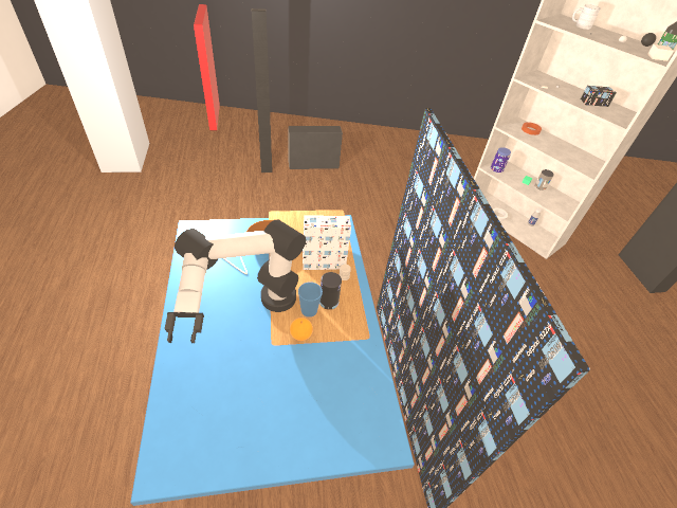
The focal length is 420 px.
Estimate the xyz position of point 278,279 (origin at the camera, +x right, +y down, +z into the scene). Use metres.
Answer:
(-0.183, 0.079, 1.279)

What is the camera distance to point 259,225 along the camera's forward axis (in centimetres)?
160.2

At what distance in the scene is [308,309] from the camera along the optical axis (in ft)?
4.35

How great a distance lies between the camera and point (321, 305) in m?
1.39

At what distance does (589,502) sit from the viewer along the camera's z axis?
167.8 centimetres

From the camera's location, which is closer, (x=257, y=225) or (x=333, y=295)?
(x=333, y=295)

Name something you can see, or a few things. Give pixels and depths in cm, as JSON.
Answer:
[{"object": "box", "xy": [326, 241], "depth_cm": 141.1}, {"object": "can", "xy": [330, 290], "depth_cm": 131.4}, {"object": "cup", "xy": [310, 294], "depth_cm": 136.8}]

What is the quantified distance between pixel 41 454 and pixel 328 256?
137.8 cm

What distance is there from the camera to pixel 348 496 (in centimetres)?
162.0

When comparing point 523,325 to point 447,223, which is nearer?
point 523,325

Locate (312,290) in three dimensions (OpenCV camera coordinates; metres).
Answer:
(-0.084, 0.118, 1.355)

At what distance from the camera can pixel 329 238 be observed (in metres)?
1.40

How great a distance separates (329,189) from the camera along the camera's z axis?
116.39 inches

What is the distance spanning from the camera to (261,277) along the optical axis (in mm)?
1307

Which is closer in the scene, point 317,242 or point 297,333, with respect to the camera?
point 297,333

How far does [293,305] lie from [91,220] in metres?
1.83

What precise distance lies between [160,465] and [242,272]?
2.105 ft

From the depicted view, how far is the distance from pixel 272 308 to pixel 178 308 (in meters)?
0.32
